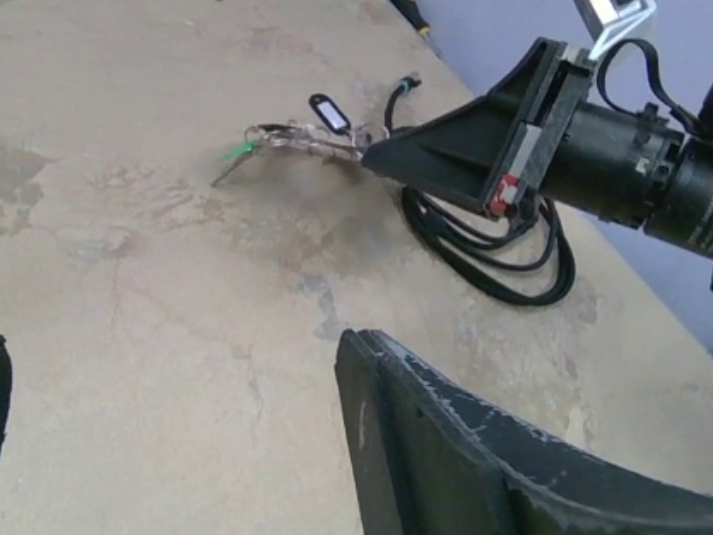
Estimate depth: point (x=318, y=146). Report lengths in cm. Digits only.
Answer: 56.5
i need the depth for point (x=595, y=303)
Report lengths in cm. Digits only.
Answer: 68.3
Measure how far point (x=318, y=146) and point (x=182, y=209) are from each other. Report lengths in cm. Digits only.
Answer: 12.4
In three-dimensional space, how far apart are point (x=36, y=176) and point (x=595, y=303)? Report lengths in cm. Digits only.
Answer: 48.0
